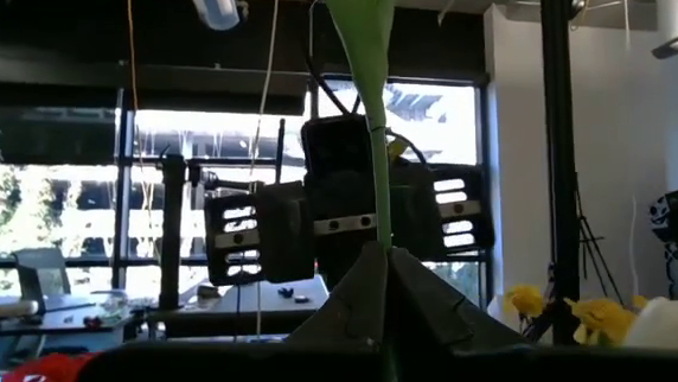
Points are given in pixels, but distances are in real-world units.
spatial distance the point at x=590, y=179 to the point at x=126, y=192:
3.04 metres
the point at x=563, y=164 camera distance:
0.61 metres
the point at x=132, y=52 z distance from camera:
2.50 metres
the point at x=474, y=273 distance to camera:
2.77 metres
